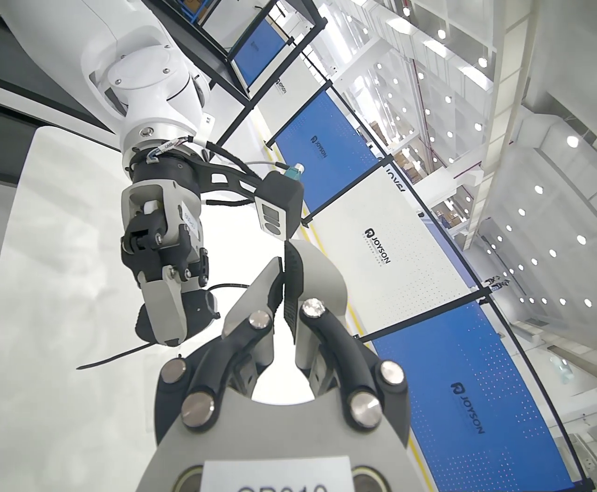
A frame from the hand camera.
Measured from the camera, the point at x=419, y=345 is 1.159 m away.
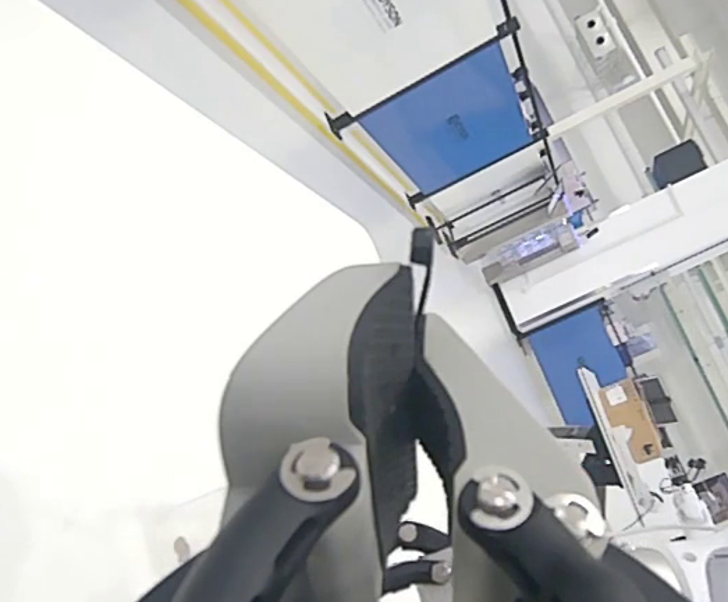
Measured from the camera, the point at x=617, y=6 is 5.953 m away.
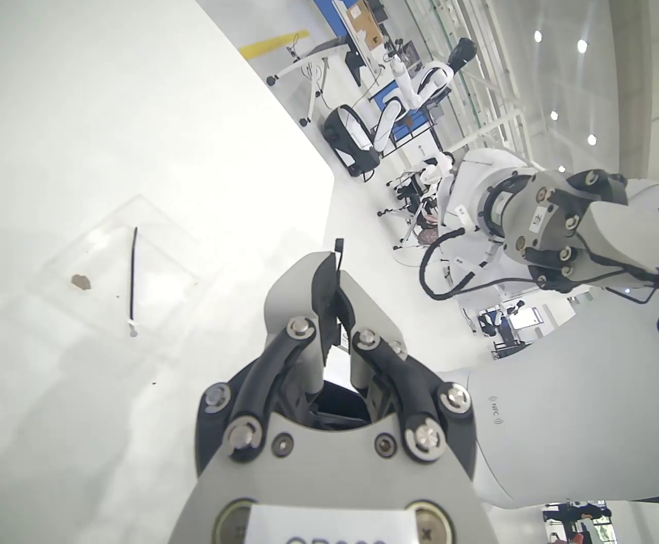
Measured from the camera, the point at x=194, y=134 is 0.328 m away.
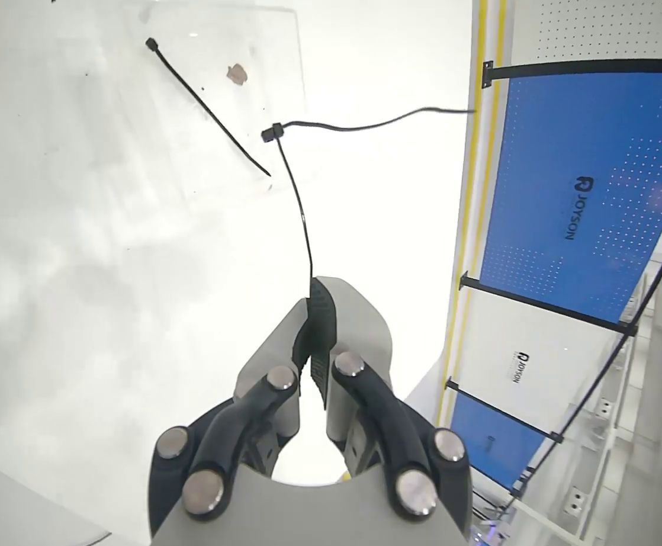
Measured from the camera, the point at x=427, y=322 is 0.574 m away.
